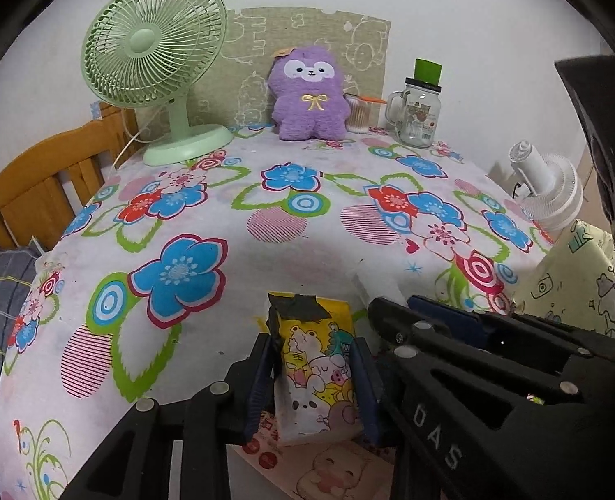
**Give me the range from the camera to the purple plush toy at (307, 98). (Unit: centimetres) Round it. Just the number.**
38

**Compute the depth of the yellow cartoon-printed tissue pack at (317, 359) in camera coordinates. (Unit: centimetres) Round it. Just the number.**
10

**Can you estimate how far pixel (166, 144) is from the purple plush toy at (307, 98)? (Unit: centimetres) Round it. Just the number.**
26

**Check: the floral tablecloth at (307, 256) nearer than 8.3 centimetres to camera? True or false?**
false

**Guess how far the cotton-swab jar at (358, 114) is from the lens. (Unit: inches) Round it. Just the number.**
18

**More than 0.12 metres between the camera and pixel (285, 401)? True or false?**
false

